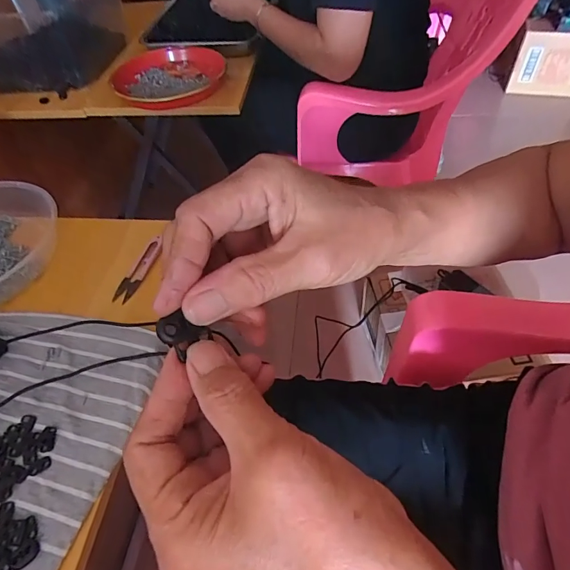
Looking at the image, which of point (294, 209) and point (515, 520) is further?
point (515, 520)

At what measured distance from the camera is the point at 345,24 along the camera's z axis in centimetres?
64.2

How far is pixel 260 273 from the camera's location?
0.576 feet

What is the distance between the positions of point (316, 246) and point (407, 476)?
286mm

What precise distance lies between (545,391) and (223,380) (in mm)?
321

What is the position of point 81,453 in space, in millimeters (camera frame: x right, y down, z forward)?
(-181, 149, 358)

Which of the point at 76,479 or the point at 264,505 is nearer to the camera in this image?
the point at 264,505

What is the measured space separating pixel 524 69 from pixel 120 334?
6.023 feet

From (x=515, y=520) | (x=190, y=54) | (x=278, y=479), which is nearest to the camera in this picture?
(x=278, y=479)

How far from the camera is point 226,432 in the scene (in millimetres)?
152

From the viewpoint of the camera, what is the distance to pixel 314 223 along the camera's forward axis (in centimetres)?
18.4

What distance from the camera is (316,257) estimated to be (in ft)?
0.590

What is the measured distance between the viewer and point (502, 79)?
160.4 centimetres

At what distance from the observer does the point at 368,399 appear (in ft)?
1.356

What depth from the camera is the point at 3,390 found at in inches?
15.86

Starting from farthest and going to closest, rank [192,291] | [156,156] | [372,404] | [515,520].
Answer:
[156,156] → [372,404] → [515,520] → [192,291]

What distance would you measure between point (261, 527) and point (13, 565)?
29.6cm

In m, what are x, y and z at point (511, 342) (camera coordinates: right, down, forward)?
(0.240, 0.061, 0.428)

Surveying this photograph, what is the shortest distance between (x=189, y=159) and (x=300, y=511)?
1012mm

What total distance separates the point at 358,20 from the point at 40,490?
738 millimetres

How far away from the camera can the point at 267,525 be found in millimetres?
133

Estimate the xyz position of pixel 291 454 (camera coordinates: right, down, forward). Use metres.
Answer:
(0.002, 0.057, 0.137)
